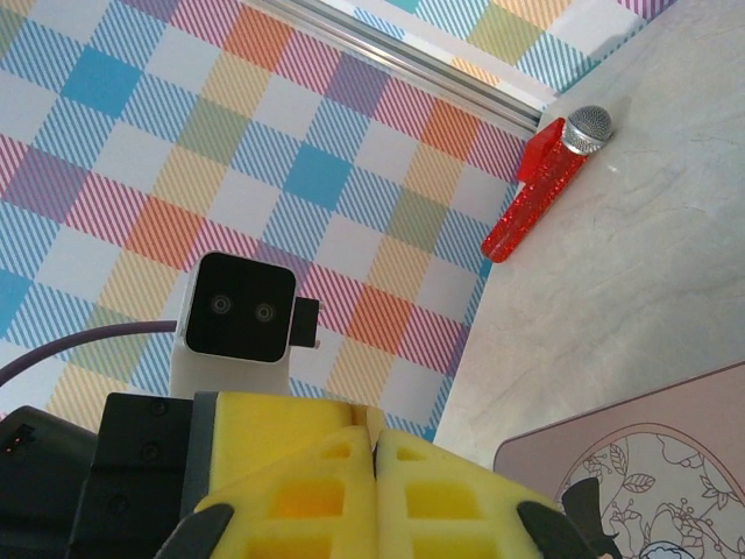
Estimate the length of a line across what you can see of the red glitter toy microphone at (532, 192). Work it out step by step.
Physical span ≈ 22.6 cm
Endpoints: (483, 250), (604, 110)
Apparent span = √((604 − 483)² + (250 − 110)²) = 185 px
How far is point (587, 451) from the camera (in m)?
0.241
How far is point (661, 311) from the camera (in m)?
0.343
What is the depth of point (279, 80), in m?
0.736
